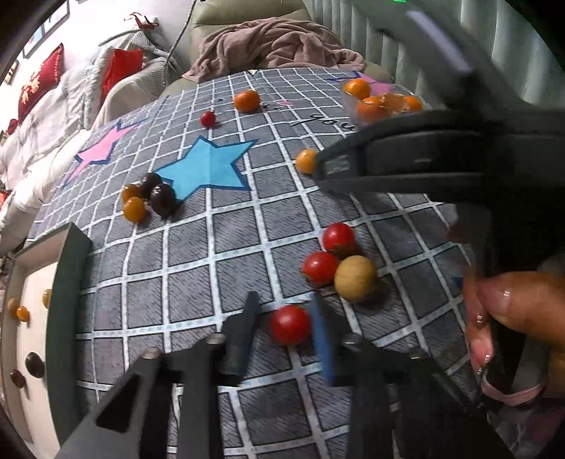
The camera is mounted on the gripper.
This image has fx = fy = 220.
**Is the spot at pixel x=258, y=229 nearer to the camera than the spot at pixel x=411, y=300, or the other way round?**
The spot at pixel x=411, y=300 is closest.

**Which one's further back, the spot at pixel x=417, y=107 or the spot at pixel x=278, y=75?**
The spot at pixel x=278, y=75 is farther.

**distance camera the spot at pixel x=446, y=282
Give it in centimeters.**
It's 12.6 cm away.

